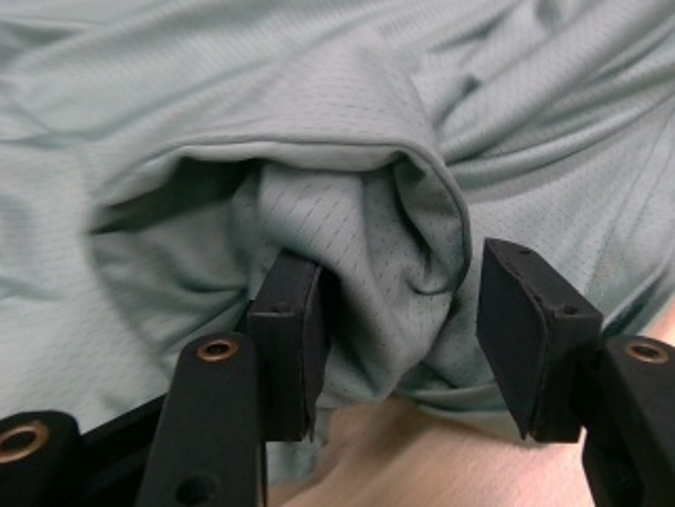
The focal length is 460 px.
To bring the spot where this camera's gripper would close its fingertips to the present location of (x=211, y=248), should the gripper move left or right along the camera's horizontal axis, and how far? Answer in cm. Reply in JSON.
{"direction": "left", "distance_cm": 4.6}

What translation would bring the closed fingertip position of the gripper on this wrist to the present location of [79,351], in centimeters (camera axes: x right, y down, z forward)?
(-8.2, 1.8, 0.6)

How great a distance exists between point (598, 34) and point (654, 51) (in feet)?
0.085

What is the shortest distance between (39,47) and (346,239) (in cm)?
15.9

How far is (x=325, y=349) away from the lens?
90 millimetres

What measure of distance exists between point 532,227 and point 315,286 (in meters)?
0.069

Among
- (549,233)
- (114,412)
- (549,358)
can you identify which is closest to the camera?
(549,358)

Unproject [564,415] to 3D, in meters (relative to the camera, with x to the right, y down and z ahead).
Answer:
(0.037, 0.026, 0.071)

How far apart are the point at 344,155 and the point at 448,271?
0.036 m

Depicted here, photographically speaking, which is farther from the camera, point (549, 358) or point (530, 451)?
point (530, 451)

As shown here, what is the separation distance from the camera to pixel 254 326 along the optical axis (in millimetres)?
74

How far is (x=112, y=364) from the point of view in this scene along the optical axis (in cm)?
9.9

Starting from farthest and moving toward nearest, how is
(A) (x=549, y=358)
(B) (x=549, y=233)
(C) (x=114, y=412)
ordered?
(B) (x=549, y=233)
(C) (x=114, y=412)
(A) (x=549, y=358)

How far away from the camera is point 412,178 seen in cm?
9.3

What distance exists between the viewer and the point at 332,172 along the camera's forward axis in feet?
0.292

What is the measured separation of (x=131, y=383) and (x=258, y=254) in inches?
1.43

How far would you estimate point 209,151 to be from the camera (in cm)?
8.7

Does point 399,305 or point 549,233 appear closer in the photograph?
point 399,305

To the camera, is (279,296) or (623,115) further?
(623,115)

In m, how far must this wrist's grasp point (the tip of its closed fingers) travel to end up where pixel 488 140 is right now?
0.053

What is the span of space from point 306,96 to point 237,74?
0.292 feet

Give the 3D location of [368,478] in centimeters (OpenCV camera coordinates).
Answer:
(0.7, 5.2, 10.5)

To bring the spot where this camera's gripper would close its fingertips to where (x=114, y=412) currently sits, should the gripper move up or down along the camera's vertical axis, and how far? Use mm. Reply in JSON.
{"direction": "down", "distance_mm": 25}

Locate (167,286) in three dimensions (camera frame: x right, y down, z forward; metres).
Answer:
(-0.037, 0.007, 0.102)

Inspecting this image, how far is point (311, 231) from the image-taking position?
0.086m

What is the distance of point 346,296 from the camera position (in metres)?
0.088

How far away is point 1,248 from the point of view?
0.132 metres
